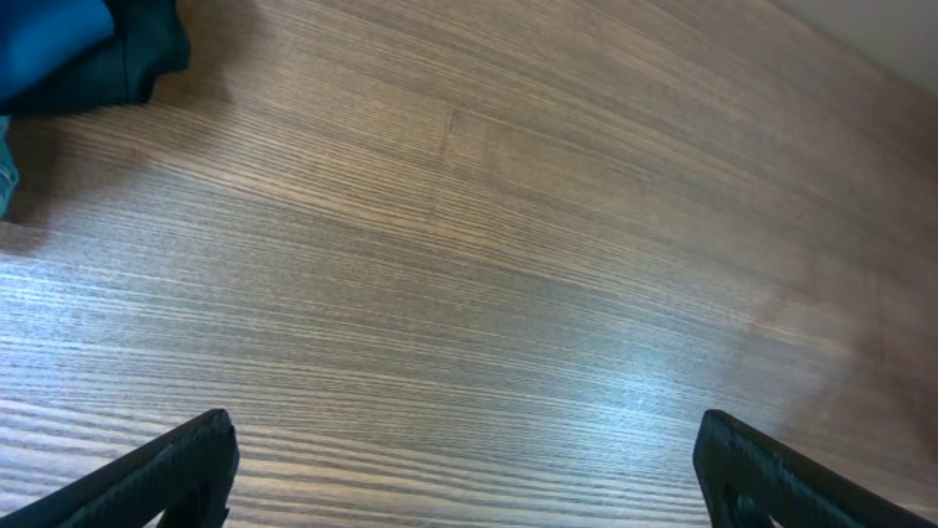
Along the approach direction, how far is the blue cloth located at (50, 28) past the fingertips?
0.13 meters.
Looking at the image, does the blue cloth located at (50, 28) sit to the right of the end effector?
No.
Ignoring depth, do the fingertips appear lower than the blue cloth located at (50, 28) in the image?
Yes.
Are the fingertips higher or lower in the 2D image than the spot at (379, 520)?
Higher.
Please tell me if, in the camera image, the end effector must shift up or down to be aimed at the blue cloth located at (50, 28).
Up.
